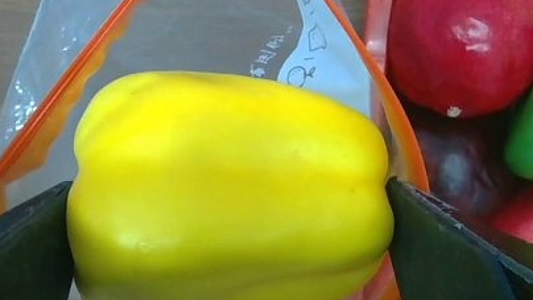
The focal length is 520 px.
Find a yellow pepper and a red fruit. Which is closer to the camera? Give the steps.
Yellow pepper: at (230, 208), depth ≈ 11.7 cm
Red fruit: at (470, 36), depth ≈ 22.5 cm
Depths: 11.7 < 22.5
Closer to the camera: yellow pepper
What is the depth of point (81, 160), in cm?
13.0
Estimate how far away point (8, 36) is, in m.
0.39
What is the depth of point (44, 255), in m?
0.12
